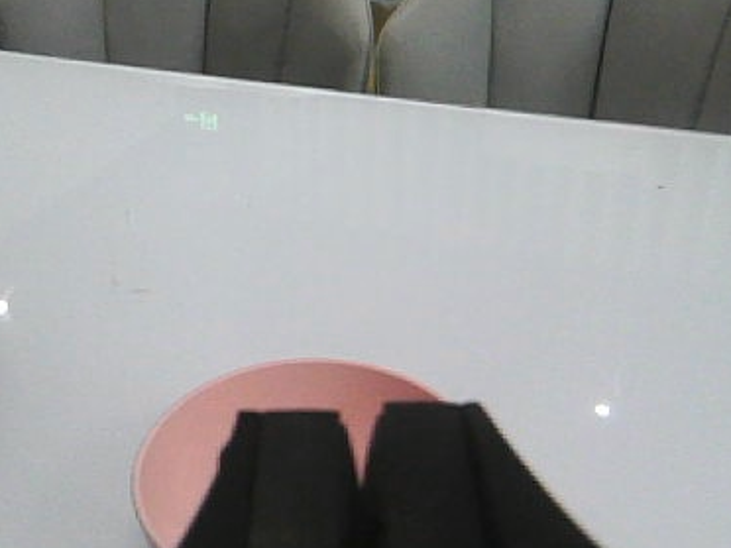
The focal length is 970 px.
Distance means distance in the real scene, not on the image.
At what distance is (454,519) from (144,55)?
4.033ft

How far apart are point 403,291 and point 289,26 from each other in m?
0.654

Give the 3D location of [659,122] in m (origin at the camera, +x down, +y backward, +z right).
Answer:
(-0.174, -1.118, 0.337)

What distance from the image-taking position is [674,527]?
44.3 cm

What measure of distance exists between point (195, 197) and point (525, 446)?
1.125 feet

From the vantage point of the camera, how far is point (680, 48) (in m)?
1.090

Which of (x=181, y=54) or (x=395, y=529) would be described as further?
(x=181, y=54)

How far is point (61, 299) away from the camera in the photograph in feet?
1.932

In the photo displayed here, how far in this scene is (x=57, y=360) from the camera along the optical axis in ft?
1.753

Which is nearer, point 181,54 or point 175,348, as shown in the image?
point 175,348

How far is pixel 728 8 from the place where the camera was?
1054 mm

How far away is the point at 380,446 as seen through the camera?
0.108m

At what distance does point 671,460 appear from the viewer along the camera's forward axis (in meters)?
0.483

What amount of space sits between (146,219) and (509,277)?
0.260 meters

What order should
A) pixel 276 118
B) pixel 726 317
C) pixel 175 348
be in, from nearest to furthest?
1. pixel 175 348
2. pixel 726 317
3. pixel 276 118

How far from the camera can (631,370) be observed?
0.545m

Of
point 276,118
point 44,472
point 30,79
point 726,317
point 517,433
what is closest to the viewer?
point 44,472

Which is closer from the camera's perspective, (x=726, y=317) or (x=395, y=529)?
(x=395, y=529)

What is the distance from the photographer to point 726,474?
47.6cm

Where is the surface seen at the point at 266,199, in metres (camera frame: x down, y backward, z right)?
(-0.056, -0.719, -0.074)

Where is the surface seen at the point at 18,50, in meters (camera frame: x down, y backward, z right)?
(-0.277, -1.176, -0.429)

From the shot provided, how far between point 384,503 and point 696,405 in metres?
0.460

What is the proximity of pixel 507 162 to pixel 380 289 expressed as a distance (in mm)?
235
